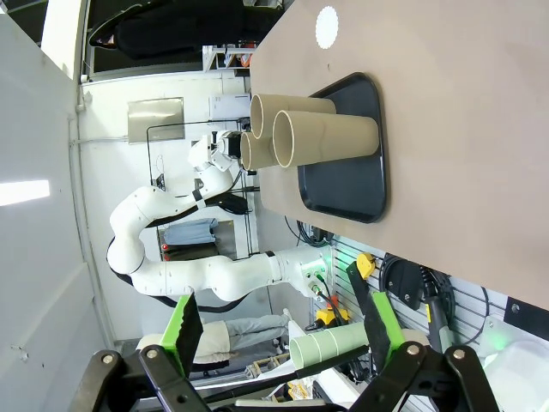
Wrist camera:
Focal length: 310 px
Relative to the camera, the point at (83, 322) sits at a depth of 3.15 meters.
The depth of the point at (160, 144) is 4.04 meters.
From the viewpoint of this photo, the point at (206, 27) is 2.01 meters away.
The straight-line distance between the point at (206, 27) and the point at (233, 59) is 1.42 meters.
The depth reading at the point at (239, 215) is 4.54 meters.
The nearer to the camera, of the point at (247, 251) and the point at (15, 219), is the point at (15, 219).
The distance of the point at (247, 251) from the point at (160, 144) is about 1.99 meters.
